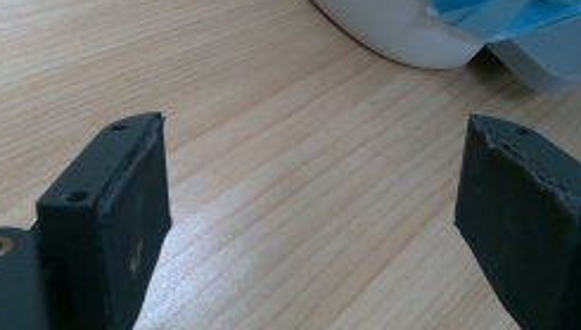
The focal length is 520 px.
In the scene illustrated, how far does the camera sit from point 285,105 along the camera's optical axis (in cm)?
19.9

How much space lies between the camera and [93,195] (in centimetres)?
7.5

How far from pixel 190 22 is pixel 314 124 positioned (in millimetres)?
67

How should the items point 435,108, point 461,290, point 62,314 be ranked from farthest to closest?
point 435,108 > point 461,290 > point 62,314

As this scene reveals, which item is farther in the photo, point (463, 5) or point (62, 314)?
point (463, 5)

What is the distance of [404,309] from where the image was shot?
6.54 inches

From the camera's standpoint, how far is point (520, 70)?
0.685ft

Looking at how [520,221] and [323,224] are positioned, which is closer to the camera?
[520,221]

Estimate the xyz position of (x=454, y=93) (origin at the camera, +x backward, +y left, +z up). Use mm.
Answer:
(-226, -71, 31)

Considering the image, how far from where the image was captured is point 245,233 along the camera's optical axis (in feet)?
0.55

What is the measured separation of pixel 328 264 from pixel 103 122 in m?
0.09

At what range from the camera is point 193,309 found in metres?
0.15

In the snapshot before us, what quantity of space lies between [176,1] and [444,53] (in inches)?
4.51

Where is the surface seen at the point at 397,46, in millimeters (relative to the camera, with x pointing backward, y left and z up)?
(-216, -45, 50)

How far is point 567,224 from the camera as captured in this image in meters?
0.08

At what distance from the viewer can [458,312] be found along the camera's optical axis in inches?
6.72

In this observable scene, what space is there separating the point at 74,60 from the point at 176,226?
7.6 centimetres

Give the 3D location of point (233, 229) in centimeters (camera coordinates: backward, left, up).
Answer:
(-16.6, 1.8, -2.1)

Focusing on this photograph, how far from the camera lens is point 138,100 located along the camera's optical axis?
0.602 ft

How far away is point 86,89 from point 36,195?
0.146ft

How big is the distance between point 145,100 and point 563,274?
14.7cm

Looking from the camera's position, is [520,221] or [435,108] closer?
[520,221]

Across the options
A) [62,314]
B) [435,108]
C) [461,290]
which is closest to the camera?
[62,314]
